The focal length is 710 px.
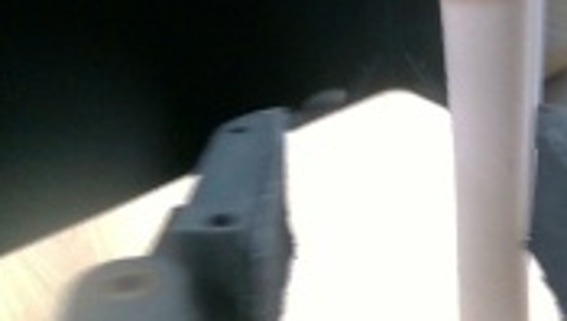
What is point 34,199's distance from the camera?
130.7cm

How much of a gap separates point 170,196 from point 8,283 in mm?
141

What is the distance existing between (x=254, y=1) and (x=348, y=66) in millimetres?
302

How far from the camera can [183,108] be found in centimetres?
140.7

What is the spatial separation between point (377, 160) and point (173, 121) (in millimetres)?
845

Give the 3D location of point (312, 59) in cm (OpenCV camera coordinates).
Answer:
(6.7, -22.1, 154.0)

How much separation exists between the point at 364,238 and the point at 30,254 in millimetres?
263

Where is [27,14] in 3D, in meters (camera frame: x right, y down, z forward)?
(-0.416, -0.240, 1.183)

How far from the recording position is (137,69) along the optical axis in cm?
132.7

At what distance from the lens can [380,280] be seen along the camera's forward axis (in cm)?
48.2

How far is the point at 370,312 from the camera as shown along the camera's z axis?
1.500 feet

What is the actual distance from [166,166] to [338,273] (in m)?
0.977

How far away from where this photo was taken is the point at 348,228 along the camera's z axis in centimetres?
53.8

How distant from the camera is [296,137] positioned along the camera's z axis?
675 millimetres

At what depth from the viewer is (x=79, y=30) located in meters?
1.239

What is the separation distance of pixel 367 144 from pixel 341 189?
77mm

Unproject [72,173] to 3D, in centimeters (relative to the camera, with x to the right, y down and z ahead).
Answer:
(-37.9, 2.2, 132.7)

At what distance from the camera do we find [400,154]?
0.620 metres
